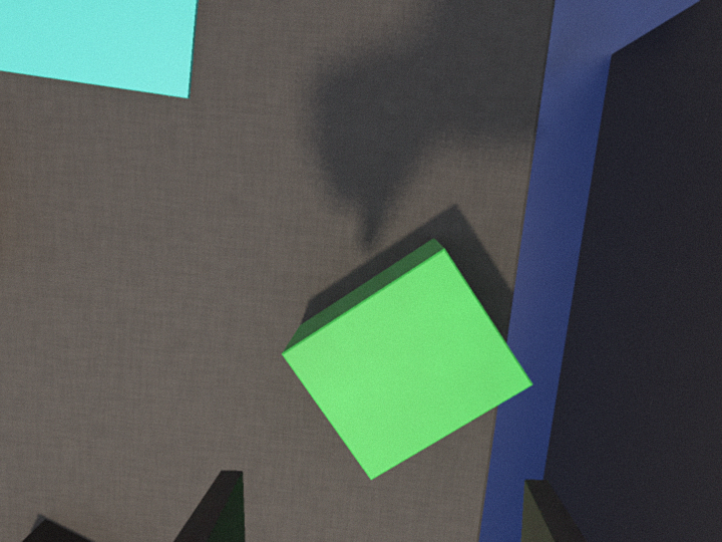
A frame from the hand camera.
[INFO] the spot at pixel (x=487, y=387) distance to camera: 0.23 metres
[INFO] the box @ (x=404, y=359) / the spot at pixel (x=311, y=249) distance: 0.08 metres
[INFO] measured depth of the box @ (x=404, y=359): 0.23 metres
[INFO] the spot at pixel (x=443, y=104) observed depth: 0.26 metres
